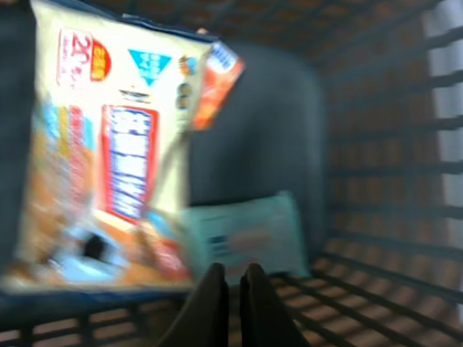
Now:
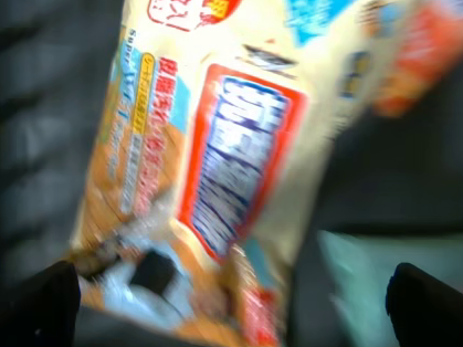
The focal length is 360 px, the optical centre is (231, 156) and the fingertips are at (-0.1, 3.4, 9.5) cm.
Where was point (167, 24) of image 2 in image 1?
[70, 87]
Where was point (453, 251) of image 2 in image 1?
[247, 208]
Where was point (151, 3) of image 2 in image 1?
[58, 76]
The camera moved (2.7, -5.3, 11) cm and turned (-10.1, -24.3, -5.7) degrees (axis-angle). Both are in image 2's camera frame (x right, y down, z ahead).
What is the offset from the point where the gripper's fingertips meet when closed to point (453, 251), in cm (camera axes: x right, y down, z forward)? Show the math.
In image 1: (247, 208)
Lens distortion: small
With the camera's turn undone = (247, 208) rotated by (10.1, 24.3, 5.7) degrees = (409, 155)
Parallax in y = 155 − 251 = -96 px
Pixels from centre = 155 − 156 = -1 px
Depth = (focal length × move down − pixels from centre × move ahead) / parallax = (360 × (-5.3) − (-1) × 11) / (-96) = (-1908 − (-11)) / (-96) = -1897 / (-96) = 19.8 cm
Right of the camera ≈ 12.4 cm
Down from the camera ≈ 5.3 cm
Offset = (right, down, depth) − fingertips = (12.4, 5.3, 19.8) − (-0.1, 3.4, 9.5) = (12.5, 1.9, 10.3) cm
Is that point where the fingertips would close? no
